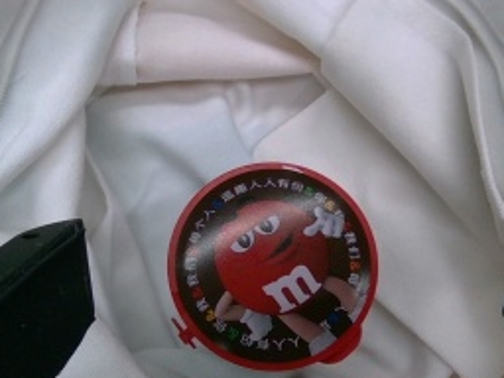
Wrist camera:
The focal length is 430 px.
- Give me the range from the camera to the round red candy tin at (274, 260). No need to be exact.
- approximately 5 in
